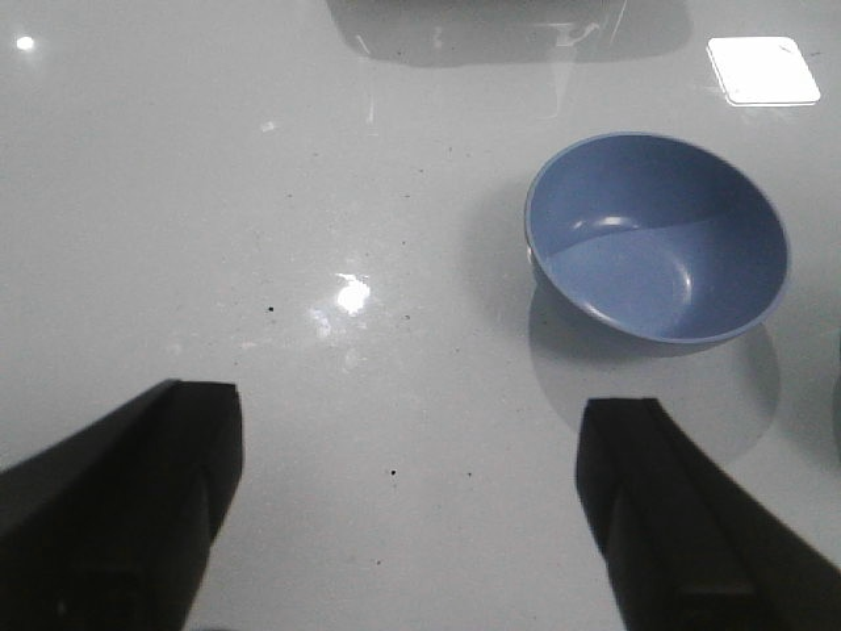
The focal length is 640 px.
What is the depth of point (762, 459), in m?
0.328
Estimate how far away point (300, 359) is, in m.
0.350
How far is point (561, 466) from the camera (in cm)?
32.4
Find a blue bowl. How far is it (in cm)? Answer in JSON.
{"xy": [649, 233], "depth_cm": 39.2}
